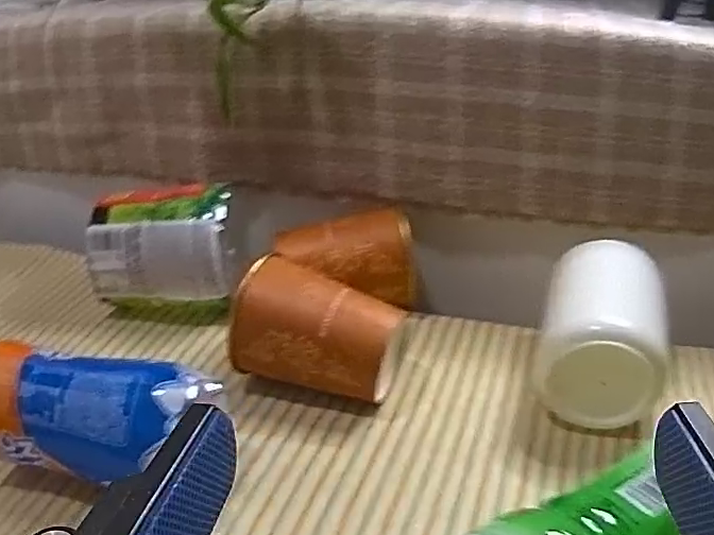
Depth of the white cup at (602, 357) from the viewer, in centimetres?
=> 30.9 centimetres
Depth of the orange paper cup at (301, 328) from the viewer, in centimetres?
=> 32.5 centimetres
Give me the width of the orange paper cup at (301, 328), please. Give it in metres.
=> 0.059 metres
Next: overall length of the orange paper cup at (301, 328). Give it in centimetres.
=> 8.9 centimetres
